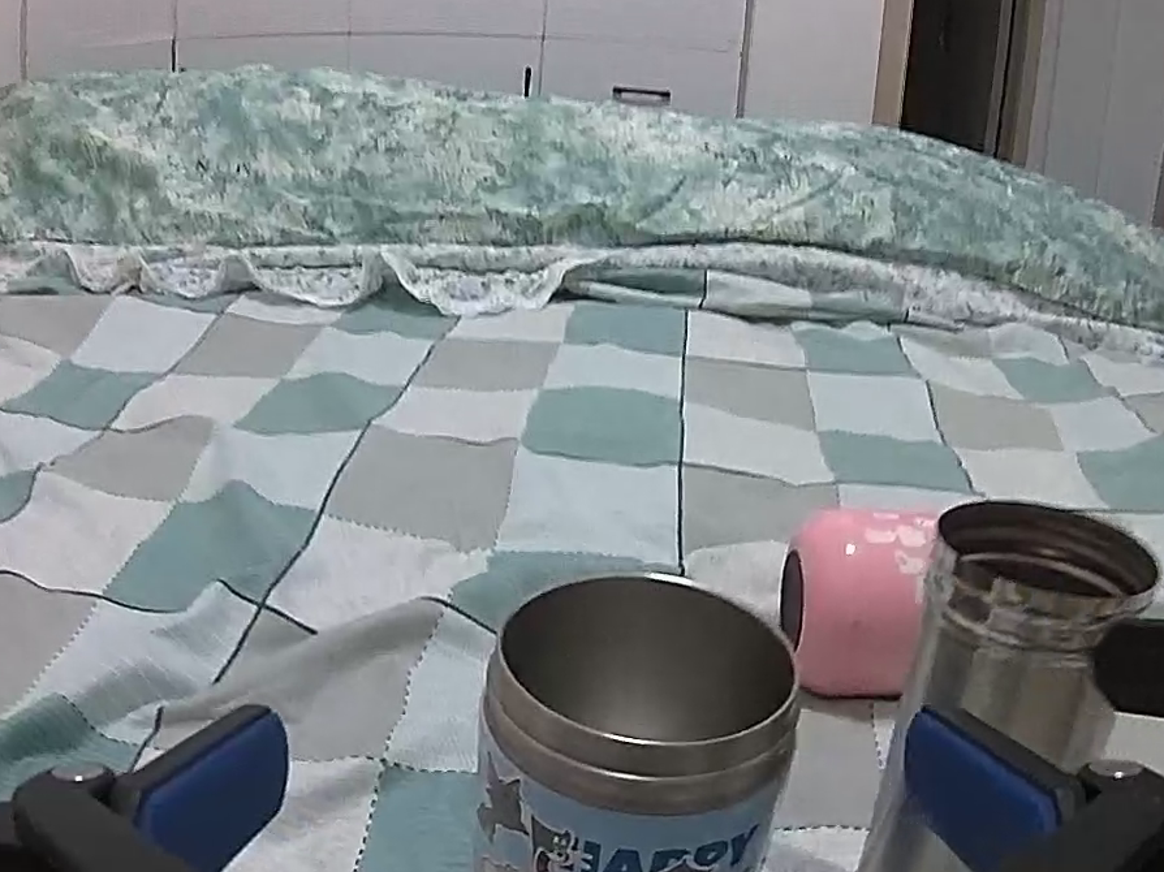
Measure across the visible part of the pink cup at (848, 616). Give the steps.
Real size ≈ 7.7 cm
Endpoints: (836, 696), (866, 511)
Apparent size = √((866 - 836)² + (696 - 511)²) = 187 px
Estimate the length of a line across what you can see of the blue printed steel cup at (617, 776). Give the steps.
Real size ≈ 7.2 cm
Endpoints: (479, 771), (780, 784)
Apparent size = √((780 - 479)² + (784 - 771)²) = 301 px
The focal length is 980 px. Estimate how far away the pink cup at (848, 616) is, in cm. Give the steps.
Depth = focal length × real size / apparent size = 980 × 7.7 / 187 = 40.4 cm
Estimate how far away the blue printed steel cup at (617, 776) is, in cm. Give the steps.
Depth = focal length × real size / apparent size = 980 × 7.2 / 301 = 23.4 cm
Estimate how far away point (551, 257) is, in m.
0.891
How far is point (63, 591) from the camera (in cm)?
41.4
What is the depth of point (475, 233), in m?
0.921
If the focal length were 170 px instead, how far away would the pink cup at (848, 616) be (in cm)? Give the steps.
Depth = focal length × real size / apparent size = 170 × 7.7 / 187 = 7.0 cm
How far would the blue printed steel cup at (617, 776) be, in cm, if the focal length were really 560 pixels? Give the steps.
Depth = focal length × real size / apparent size = 560 × 7.2 / 301 = 13.4 cm
